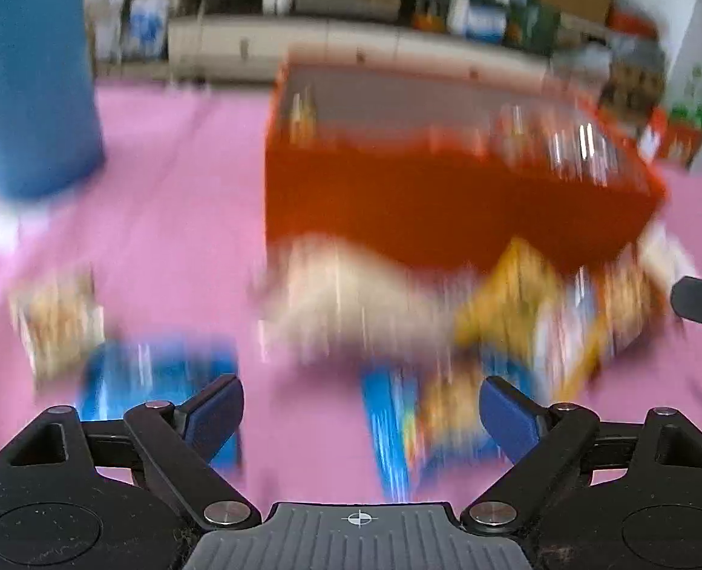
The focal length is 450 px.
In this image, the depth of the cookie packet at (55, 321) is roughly 9 inches.
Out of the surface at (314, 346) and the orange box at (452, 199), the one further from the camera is the orange box at (452, 199).
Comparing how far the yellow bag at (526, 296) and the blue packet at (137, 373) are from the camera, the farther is the yellow bag.
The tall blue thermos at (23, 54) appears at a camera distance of 10 inches.
